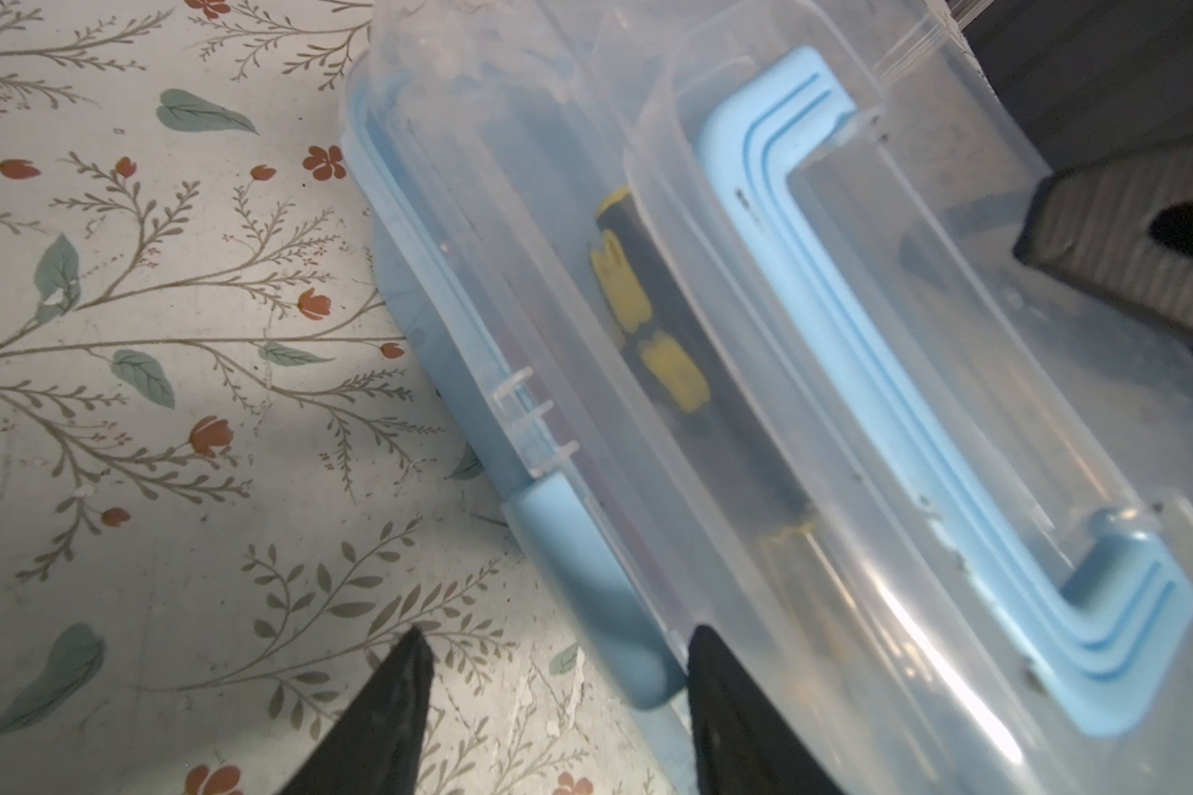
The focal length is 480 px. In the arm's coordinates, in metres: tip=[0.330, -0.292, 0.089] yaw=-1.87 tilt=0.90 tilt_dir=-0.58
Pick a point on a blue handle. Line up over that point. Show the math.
Blue handle: at (1099, 632)
Going straight down, the gripper lands at: (475, 631)
Error right in the picture ≈ 0.093 m
Error up in the picture ≈ 0.004 m
Picture right, in the arm's axes = (cos(yaw), sin(yaw)) = (cos(-1.87), sin(-1.87)) = (-0.295, -0.956)
Picture up, in the arm's axes = (-sin(yaw), cos(yaw)) = (0.956, -0.295)
Move = error right × picture right + error up × picture up = 0.093 × (-0.295, -0.956) + 0.004 × (0.956, -0.295) = (-0.024, -0.090) m
Goal = tip + move = (0.330, -0.292) + (-0.024, -0.090) = (0.306, -0.382) m
Length of the move = √((-0.024)² + (-0.090)²) = 0.093 m
Lined up already (within 0.02 m)? 0.093 ≥ 0.02, so no
